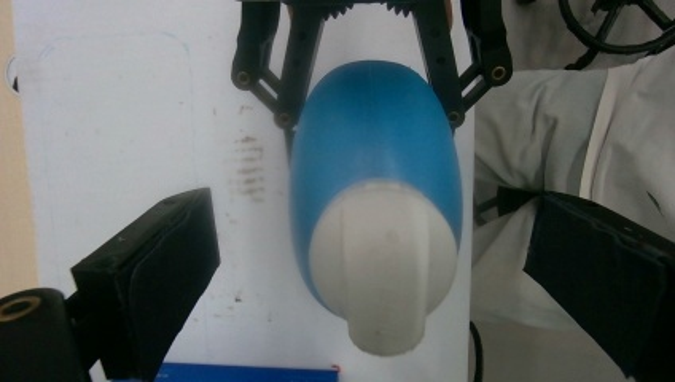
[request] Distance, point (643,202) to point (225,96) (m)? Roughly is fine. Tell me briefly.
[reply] Point (643,202) and point (225,96) are 0.46 meters apart.
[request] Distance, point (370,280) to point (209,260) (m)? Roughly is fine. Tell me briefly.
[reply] Point (370,280) and point (209,260) are 0.04 meters apart.
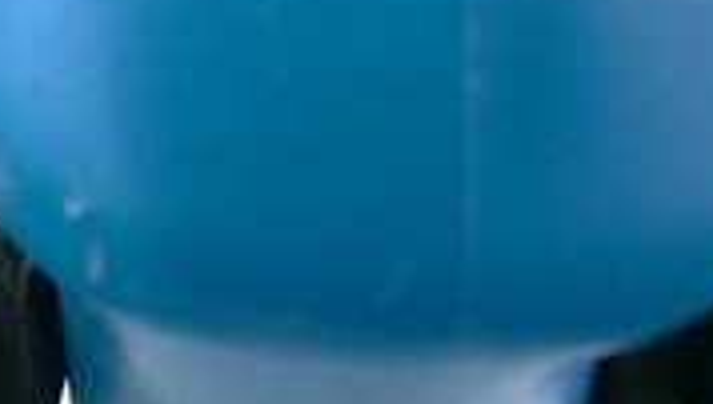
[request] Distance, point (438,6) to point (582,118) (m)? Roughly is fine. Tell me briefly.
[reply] Point (438,6) and point (582,118) are 0.01 meters apart.
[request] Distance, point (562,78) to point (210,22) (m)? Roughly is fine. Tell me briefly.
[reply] Point (562,78) and point (210,22) are 0.02 meters apart.
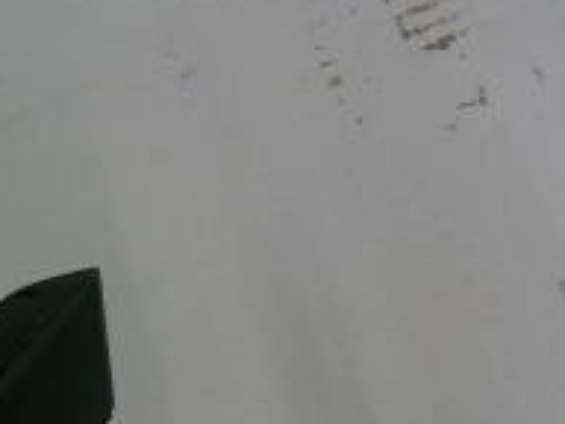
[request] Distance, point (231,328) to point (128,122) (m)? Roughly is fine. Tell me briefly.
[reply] Point (231,328) and point (128,122) are 0.11 meters apart.
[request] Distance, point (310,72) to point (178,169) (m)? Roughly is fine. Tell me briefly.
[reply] Point (310,72) and point (178,169) are 0.08 meters apart.
